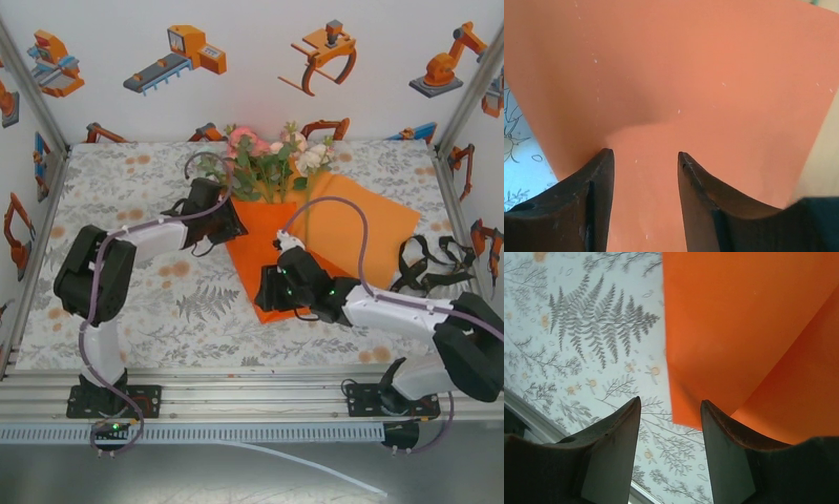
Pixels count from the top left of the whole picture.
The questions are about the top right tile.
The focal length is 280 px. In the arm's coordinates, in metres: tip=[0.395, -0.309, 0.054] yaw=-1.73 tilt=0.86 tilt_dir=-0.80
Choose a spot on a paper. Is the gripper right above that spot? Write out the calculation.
Paper: pixel (652, 57)
Going straight down, the gripper lands at: (615, 141)
Error right in the picture ≈ 0.025 m
Error up in the picture ≈ 0.053 m
Picture right, in the arm's axes = (cos(yaw), sin(yaw)) = (cos(-1.73), sin(-1.73)) = (-0.159, -0.987)
Picture up, in the arm's axes = (-sin(yaw), cos(yaw)) = (0.987, -0.159)
Move = error right · picture right + error up · picture up = 0.025 · (-0.159, -0.987) + 0.053 · (0.987, -0.159) = (0.048, -0.033) m
New position = tip + move = (0.395, -0.309) + (0.048, -0.033) = (0.443, -0.342) m
Length of the move = √(0.048² + (-0.033)²) = 0.058 m
Lined up (within 0.02 m)? 0.058 ≥ 0.02, so no
